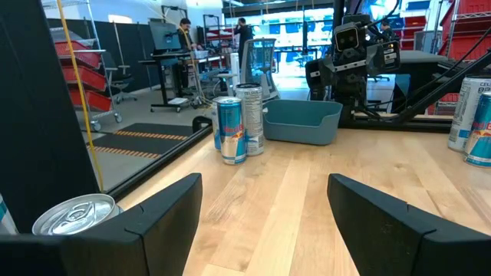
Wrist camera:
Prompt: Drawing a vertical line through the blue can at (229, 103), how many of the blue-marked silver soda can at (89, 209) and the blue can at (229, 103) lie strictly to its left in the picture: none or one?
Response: One.

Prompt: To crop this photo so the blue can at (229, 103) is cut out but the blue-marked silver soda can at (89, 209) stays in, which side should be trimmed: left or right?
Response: Right.

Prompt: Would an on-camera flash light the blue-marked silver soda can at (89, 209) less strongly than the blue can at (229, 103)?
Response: No.

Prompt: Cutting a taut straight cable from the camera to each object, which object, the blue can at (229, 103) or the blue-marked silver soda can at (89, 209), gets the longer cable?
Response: The blue can.

